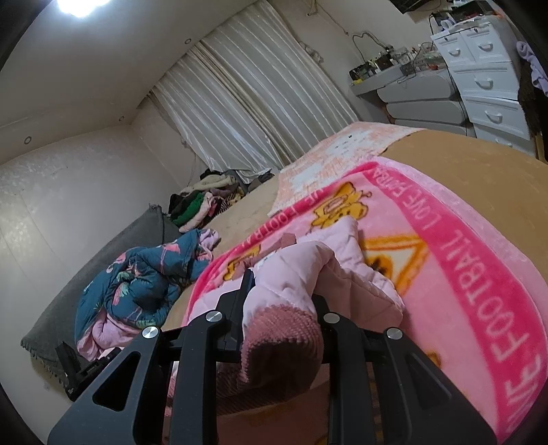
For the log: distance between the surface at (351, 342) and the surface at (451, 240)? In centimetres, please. 32.7 centimeters.
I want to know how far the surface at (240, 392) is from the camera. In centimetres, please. 6.5 centimeters.
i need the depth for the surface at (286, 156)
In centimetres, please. 268.3 centimeters.
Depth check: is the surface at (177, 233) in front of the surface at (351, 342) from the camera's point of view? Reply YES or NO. NO.
